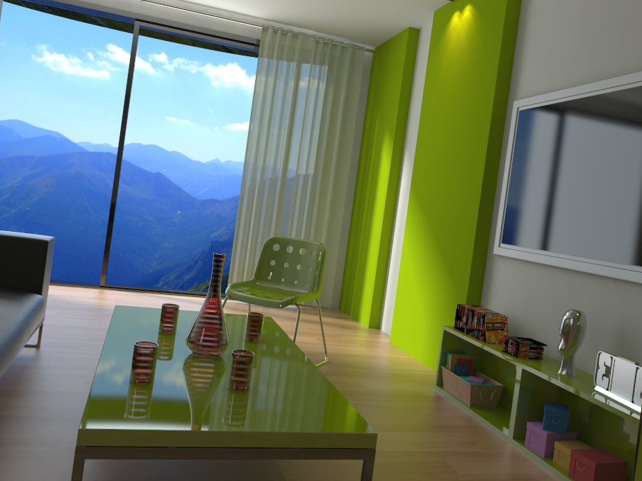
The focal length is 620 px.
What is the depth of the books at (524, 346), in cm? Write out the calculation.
Endpoints: (503, 343), (543, 351)
True size ~ 20.5 cm
Size in the image = sqrt((543 - 503)**2 + (351 - 343)**2) = 41 px
Depth = focal length * true size / size in the image = 620 * 20.5 / 41 = 310.0 cm
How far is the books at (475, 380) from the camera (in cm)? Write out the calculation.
Endpoints: (460, 378), (491, 384)
True size ~ 17.5 cm
Size in the image = sqrt((491 - 460)**2 + (384 - 378)**2) = 32 px
Depth = focal length * true size / size in the image = 620 * 17.5 / 32 = 339.1 cm
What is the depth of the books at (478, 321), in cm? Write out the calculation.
Endpoints: (455, 315), (508, 332)
True size ~ 31.4 cm
Size in the image = sqrt((508 - 455)**2 + (332 - 315)**2) = 56 px
Depth = focal length * true size / size in the image = 620 * 31.4 / 56 = 347.6 cm
